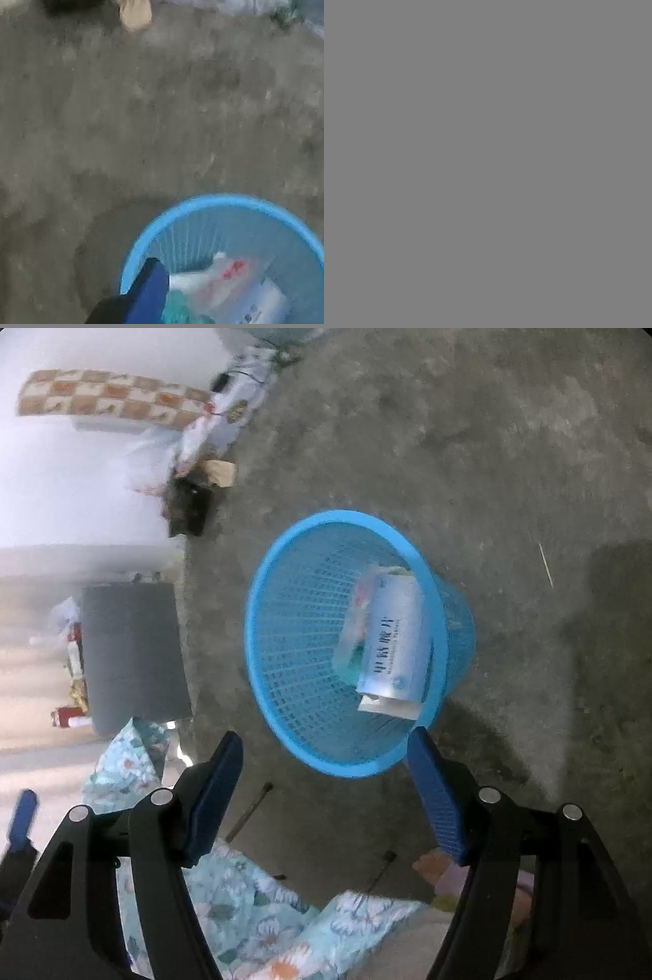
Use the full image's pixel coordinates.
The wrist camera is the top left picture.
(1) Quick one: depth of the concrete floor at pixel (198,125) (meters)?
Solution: The range from the camera to the concrete floor at pixel (198,125) is 0.781 m.
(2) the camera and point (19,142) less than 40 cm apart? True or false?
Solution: false
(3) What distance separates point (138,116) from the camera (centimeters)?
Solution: Relative to the camera, point (138,116) sits at a depth of 78.4 cm.
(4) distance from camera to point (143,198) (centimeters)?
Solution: The estimated depth of point (143,198) from the camera is 68.5 cm.
